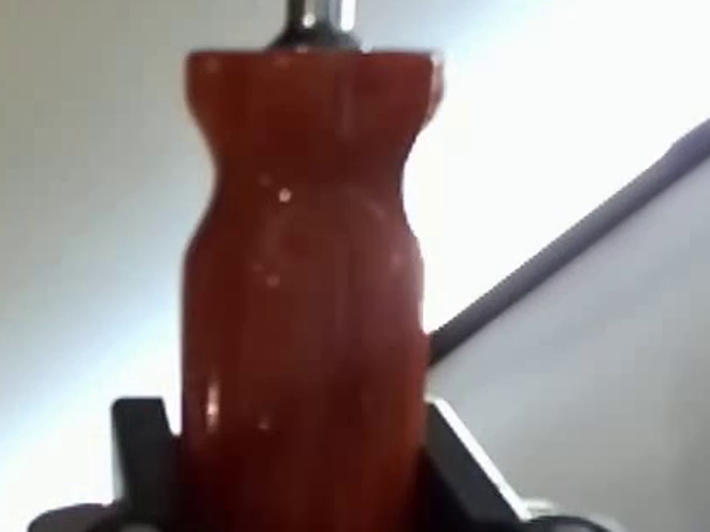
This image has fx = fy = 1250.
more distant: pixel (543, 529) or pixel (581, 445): pixel (581, 445)
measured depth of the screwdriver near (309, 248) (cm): 14.0
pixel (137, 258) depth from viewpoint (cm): 57.5
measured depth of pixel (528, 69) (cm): 56.1
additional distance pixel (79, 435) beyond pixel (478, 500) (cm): 48.5
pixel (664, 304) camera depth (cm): 52.9
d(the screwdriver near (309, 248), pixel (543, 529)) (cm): 3.8
